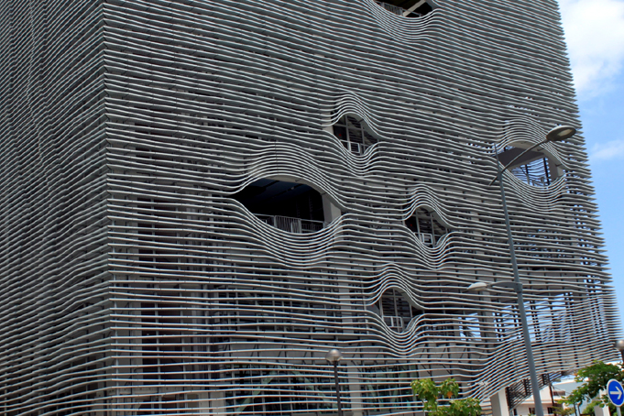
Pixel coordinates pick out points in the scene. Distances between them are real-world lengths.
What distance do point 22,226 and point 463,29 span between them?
2129 centimetres

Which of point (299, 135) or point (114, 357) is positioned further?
point (299, 135)

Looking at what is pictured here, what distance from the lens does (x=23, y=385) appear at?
24.9 m

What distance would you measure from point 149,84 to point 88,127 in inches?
94.4

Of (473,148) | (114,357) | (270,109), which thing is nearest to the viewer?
(114,357)

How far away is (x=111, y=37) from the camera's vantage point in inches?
939

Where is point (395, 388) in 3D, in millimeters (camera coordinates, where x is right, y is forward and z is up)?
(2826, 27427, -6164)

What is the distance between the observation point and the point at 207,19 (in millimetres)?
26357

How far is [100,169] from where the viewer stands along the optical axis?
23365 millimetres

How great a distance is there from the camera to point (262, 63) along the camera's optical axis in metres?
27.3

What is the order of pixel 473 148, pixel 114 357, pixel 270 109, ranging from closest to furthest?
pixel 114 357, pixel 270 109, pixel 473 148

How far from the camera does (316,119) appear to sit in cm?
2817

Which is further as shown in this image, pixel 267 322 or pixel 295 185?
pixel 295 185

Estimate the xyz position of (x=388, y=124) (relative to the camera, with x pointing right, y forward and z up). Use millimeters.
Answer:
(2993, 30921, 3341)

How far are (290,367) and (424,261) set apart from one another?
303 inches

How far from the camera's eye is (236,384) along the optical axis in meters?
24.3

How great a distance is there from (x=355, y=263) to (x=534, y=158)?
46.1ft

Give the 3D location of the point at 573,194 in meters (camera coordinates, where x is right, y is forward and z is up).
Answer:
(11.95, 36.80, 0.66)

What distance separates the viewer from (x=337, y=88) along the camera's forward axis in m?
29.5

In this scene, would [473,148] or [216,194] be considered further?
[473,148]

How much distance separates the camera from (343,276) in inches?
1084

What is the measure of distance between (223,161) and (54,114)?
623cm

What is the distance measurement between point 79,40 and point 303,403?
14.0 m
